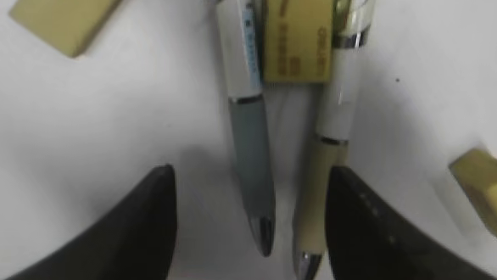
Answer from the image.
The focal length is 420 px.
**How far to go forward till I'm level with the white pen at pixel (341, 101) (millimetres)?**
33mm

**Do you know how far the fingertips are from the blue-grey pen at pixel (242, 84) (millimetres)?**
39mm

**The tan eraser at pixel (297, 27) within 110mm of the fingers' ends? (Y/N)**
Y

**The white pen at pixel (341, 101): lateral and vertical shift needed to align the TCP (millimetres)?**
right: 31mm and up: 19mm

